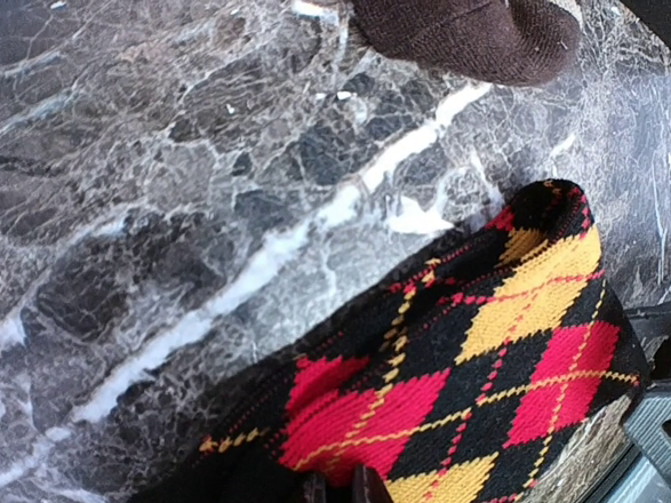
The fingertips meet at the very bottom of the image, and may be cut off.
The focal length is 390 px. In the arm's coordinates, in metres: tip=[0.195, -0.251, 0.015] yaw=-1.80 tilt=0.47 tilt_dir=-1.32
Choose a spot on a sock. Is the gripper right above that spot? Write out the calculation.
Sock: at (513, 42)
Where the gripper would land: (328, 469)
Error right in the image ≈ 0.045 m
Error up in the image ≈ 0.111 m
Image right, in the arm's axes = (cos(yaw), sin(yaw)) = (cos(-1.80), sin(-1.80)) = (-0.227, -0.974)
Image up, in the arm's axes = (-sin(yaw), cos(yaw)) = (0.974, -0.227)
Move = error right · image right + error up · image up = 0.045 · (-0.227, -0.974) + 0.111 · (0.974, -0.227) = (0.098, -0.069) m
Target = tip + move = (0.195, -0.251) + (0.098, -0.069) = (0.293, -0.320) m
Length of the move = √(0.098² + (-0.069)²) = 0.120 m
Lined up (within 0.02 m)? 0.120 ≥ 0.02, so no
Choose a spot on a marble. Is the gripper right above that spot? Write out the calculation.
Marble: at (204, 172)
Where the gripper would land: (328, 469)
Error right in the image ≈ -0.024 m
Error up in the image ≈ 0.078 m
Image right, in the arm's axes = (cos(yaw), sin(yaw)) = (cos(-1.80), sin(-1.80)) = (-0.227, -0.974)
Image up, in the arm's axes = (-sin(yaw), cos(yaw)) = (0.974, -0.227)
Move = error right · image right + error up · image up = -0.024 · (-0.227, -0.974) + 0.078 · (0.974, -0.227) = (0.081, 0.006) m
Target = tip + move = (0.195, -0.251) + (0.081, 0.006) = (0.276, -0.245) m
Length of the move = √(0.081² + 0.006²) = 0.081 m
Lined up (within 0.02 m)? 0.081 ≥ 0.02, so no
